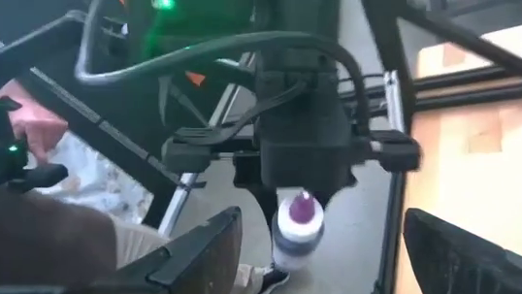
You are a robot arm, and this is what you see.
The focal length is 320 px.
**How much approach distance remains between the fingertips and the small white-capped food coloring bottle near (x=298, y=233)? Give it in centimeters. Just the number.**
7.8

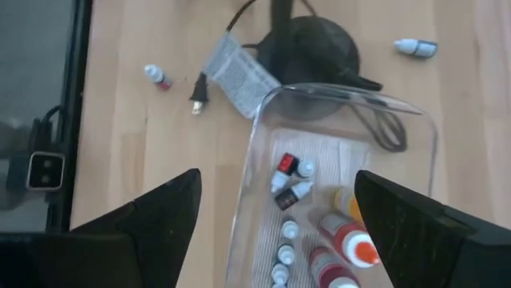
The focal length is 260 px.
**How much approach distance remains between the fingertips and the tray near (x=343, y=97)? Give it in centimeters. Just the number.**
13.7

